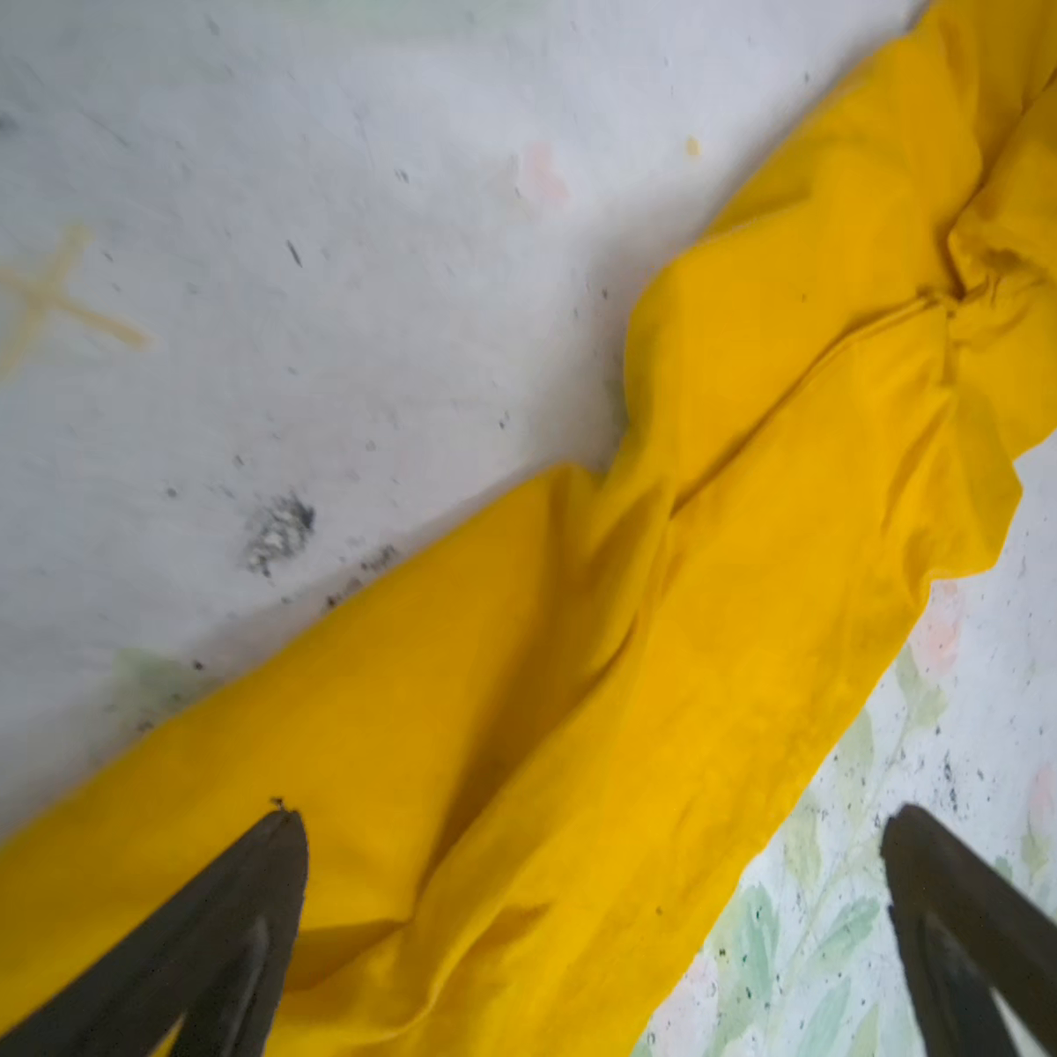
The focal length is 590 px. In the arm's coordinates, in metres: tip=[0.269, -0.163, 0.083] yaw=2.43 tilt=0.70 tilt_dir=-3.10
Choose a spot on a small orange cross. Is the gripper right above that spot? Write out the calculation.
Small orange cross: pixel (40, 291)
Where the gripper would land: (448, 717)
Error right in the picture ≈ -0.078 m
Error up in the picture ≈ 0.091 m
Picture right, in the arm's axes = (cos(yaw), sin(yaw)) = (cos(2.43), sin(2.43)) = (-0.757, 0.653)
Picture up, in the arm's axes = (-sin(yaw), cos(yaw)) = (-0.653, -0.757)
Move = error right · picture right + error up · picture up = -0.078 · (-0.757, 0.653) + 0.091 · (-0.653, -0.757) = (0.000, -0.120) m
Goal = tip + move = (0.269, -0.163) + (0.000, -0.120) = (0.269, -0.283) m
Length of the move = √(0.000² + (-0.120)²) = 0.120 m
Lined up (within 0.02 m)? 0.120 ≥ 0.02, so no
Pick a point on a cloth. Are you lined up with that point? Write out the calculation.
Cloth: pixel (540, 735)
Where the gripper would land: (448, 717)
Error right in the picture ≈ 0.022 m
Error up in the picture ≈ -0.006 m
Picture right, in the arm's axes = (cos(yaw), sin(yaw)) = (cos(2.43), sin(2.43)) = (-0.757, 0.653)
Picture up, in the arm's axes = (-sin(yaw), cos(yaw)) = (-0.653, -0.757)
Move = error right · picture right + error up · picture up = 0.022 · (-0.757, 0.653) + (-0.006) · (-0.653, -0.757) = (-0.013, 0.019) m
Goal = tip + move = (0.269, -0.163) + (-0.013, 0.019) = (0.256, -0.144) m
Length of the move = √((-0.013)² + 0.019²) = 0.023 m
Lined up (within 0.02 m)? 0.023 ≥ 0.02, so no
